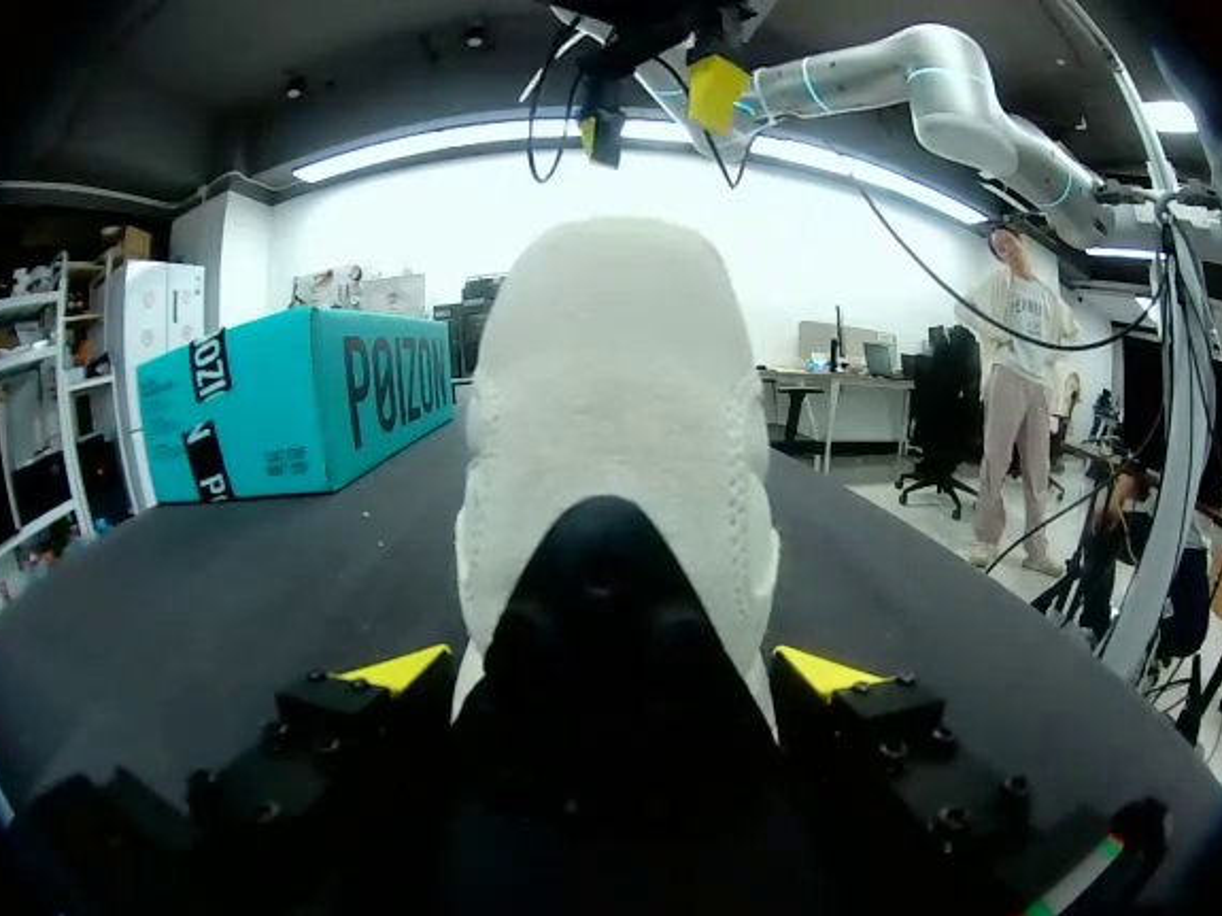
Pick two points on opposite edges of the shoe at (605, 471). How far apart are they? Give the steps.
Actual size ≈ 5.6 cm
Edges: (467, 468), (765, 476)
Apparent size = √((765 - 467)² + (476 - 468)²) = 298 px
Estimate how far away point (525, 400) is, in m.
0.077
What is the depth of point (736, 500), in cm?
7.7
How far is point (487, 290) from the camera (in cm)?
254.8
